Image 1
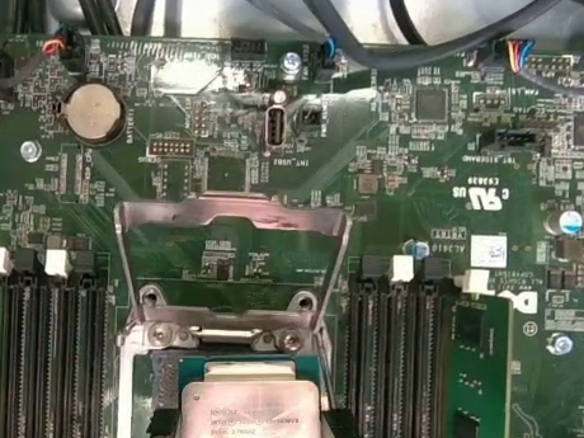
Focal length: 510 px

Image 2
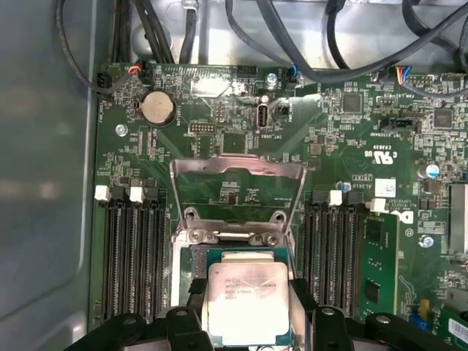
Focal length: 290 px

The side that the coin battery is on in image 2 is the left.
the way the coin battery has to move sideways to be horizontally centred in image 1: right.
